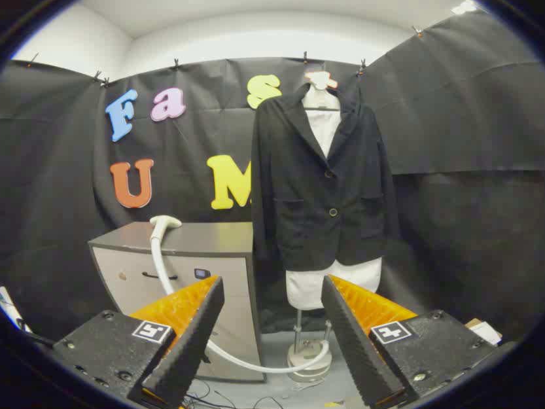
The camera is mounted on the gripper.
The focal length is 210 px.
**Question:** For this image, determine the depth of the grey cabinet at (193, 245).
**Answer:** approx. 52.6 cm

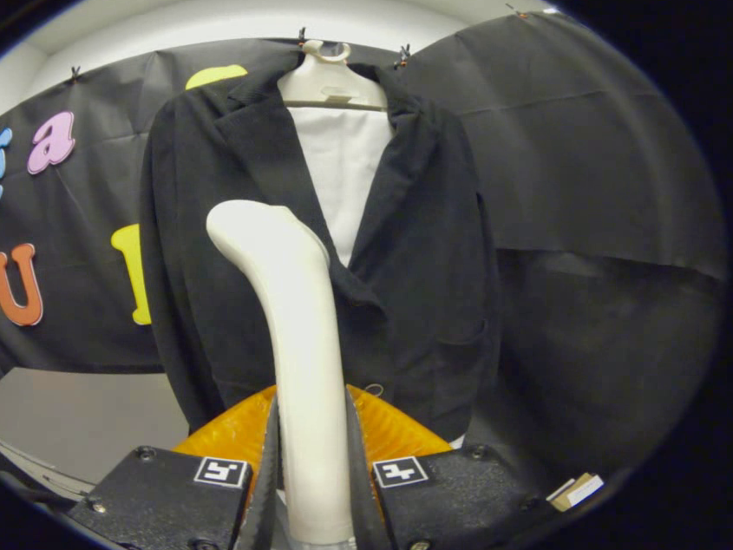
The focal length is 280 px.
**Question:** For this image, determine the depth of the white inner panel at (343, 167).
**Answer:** approx. 25.4 cm

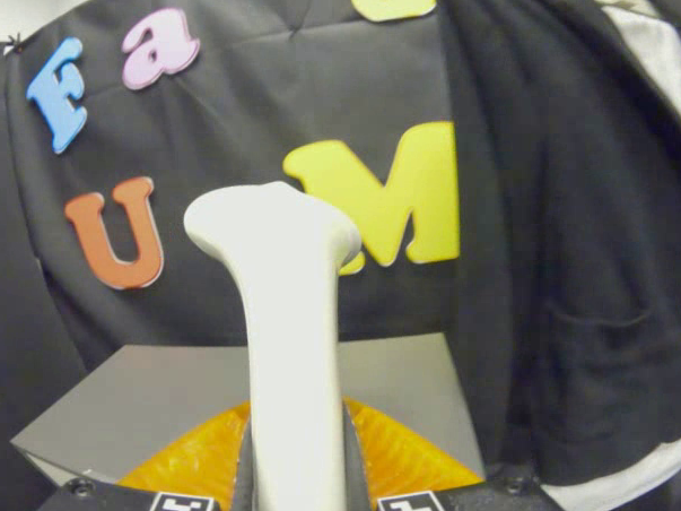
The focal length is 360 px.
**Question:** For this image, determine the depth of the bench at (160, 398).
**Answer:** approx. 39.1 cm

